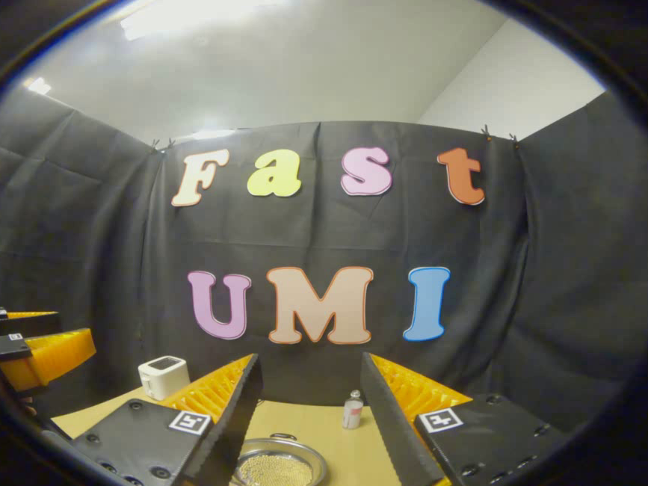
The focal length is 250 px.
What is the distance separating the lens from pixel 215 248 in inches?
34.08

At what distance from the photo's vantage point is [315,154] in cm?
89.0

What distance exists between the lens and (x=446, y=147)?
33.49 inches

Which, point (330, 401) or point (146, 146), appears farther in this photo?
point (146, 146)

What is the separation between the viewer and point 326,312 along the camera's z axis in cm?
80.6

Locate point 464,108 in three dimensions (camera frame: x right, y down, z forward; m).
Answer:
(1.111, -1.214, 1.360)

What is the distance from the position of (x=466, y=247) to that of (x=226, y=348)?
1035 mm

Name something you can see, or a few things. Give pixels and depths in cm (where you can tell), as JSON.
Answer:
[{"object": "white toaster", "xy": [164, 377], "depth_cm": 59.2}, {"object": "small bottle", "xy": [353, 412], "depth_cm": 58.2}, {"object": "handle", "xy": [282, 436]}, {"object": "pot", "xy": [280, 469]}]

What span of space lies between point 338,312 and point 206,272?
1.761 ft

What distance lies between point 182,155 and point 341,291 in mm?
989

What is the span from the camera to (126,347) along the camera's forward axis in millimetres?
685

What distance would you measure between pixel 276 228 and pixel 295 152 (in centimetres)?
36.5

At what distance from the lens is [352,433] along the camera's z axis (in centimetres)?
56.2

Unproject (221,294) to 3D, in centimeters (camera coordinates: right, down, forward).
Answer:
(-39.3, 22.4, 84.1)

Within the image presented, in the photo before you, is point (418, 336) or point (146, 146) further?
point (146, 146)

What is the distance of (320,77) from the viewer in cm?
169.7

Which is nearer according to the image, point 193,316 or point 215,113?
point 193,316

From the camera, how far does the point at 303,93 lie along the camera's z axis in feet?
6.153
